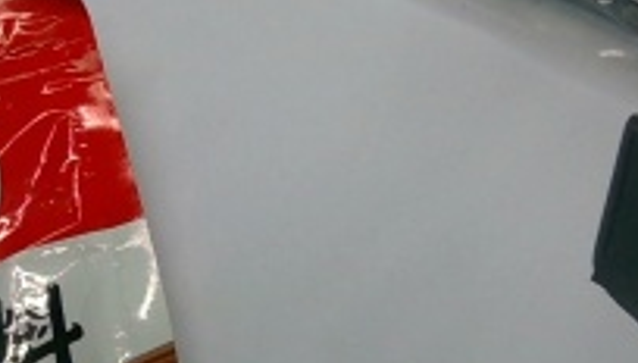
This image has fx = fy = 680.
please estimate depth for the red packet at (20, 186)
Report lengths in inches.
Maybe 6.9 inches.
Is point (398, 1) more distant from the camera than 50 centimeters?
no
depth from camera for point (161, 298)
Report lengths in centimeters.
The depth is 16.2 centimeters.
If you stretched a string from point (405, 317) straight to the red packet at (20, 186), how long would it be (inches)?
I'd say 4.3 inches.
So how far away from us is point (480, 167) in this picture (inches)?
Estimated at 8.6 inches.
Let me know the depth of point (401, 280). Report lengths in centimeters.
18.8 centimeters.
